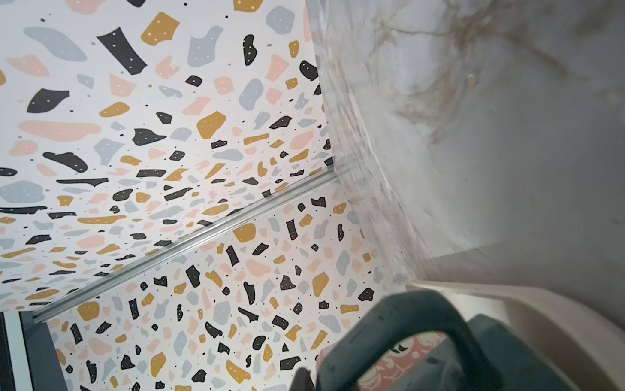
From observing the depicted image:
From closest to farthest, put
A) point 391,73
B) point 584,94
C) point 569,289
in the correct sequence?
point 584,94 < point 569,289 < point 391,73

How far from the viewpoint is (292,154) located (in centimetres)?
66.7

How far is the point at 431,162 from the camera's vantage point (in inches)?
5.98

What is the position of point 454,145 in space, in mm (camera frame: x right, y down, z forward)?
(61, -20, 122)

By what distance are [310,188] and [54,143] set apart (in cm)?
53.7

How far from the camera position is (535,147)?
8.0 cm

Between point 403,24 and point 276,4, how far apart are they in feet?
0.88

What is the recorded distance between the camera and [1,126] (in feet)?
1.14

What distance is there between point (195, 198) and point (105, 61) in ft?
1.22

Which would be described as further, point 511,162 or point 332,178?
point 332,178

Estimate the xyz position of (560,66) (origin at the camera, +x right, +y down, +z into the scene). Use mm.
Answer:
(56, -27, 65)

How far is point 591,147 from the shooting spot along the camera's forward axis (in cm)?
6.4

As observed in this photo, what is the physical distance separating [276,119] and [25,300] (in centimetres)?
81.6

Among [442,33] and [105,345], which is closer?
[442,33]

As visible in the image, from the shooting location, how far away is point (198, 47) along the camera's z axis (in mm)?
356

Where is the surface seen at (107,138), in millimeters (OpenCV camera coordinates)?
(-283, -72, 420)

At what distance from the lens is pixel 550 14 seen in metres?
0.06

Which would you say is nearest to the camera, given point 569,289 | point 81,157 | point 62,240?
point 569,289

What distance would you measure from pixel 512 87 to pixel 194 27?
0.34 meters

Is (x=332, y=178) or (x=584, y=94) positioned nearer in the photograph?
(x=584, y=94)

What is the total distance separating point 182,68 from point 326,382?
0.39m

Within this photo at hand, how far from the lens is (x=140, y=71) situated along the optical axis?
353 mm

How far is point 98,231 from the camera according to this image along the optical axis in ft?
2.05
